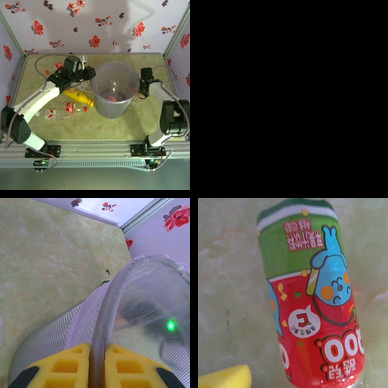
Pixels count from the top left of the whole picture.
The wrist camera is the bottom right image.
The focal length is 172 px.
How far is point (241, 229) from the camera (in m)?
0.184
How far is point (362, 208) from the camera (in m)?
0.149
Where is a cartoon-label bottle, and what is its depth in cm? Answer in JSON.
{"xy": [311, 308], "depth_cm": 10.2}
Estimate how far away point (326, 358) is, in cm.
10.2
